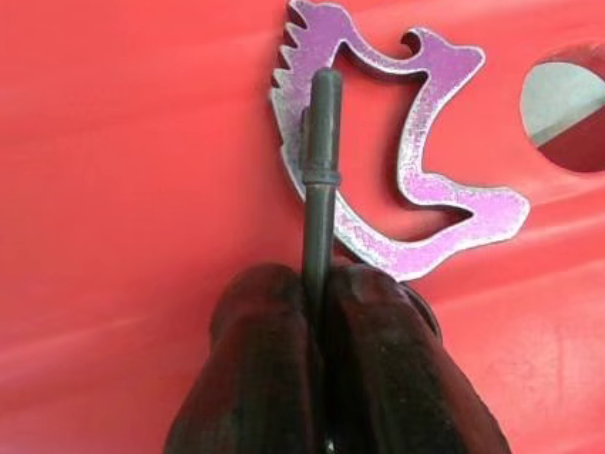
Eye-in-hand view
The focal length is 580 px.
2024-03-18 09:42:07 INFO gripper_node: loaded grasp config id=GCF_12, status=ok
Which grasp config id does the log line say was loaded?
GCF_12
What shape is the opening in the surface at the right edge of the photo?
Round
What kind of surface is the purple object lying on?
It is lying on a smooth, glossy red surface with a hole in it.
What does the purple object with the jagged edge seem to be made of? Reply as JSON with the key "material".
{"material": "metal"}
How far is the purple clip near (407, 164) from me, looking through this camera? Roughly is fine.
approximately 0.11 metres
